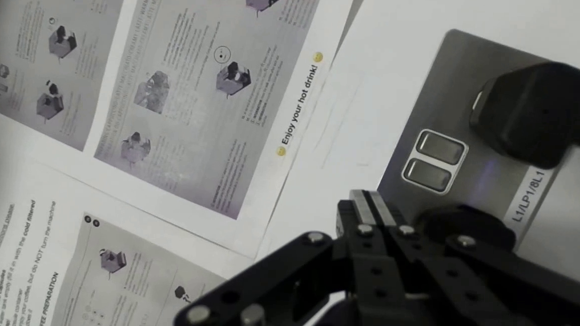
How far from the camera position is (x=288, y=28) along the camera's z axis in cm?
21.8

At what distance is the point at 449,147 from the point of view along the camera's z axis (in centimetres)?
20.6

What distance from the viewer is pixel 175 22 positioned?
22.9 cm

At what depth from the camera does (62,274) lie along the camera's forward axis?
262mm

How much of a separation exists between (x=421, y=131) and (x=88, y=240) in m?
0.249

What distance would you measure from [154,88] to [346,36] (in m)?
0.132

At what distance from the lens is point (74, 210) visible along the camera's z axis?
255 mm

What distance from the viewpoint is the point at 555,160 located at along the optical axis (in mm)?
175

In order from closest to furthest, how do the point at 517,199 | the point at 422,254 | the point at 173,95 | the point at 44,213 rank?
the point at 422,254 < the point at 517,199 < the point at 173,95 < the point at 44,213

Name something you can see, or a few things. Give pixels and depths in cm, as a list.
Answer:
- notices (212, 113): 22.9 cm
- plug (536, 113): 17.2 cm
- wall socket (487, 172): 20.3 cm

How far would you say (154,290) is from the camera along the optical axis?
0.251 meters

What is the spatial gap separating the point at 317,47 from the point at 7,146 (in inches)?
9.69

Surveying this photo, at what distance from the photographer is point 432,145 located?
8.17 inches

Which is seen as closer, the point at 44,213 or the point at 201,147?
the point at 201,147

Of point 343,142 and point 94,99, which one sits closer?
point 343,142

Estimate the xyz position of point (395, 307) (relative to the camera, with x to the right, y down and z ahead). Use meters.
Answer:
(0.024, 0.033, 0.078)

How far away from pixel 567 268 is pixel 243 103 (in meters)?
0.217

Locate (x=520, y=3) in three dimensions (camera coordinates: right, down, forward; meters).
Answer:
(0.128, -0.089, 0.194)
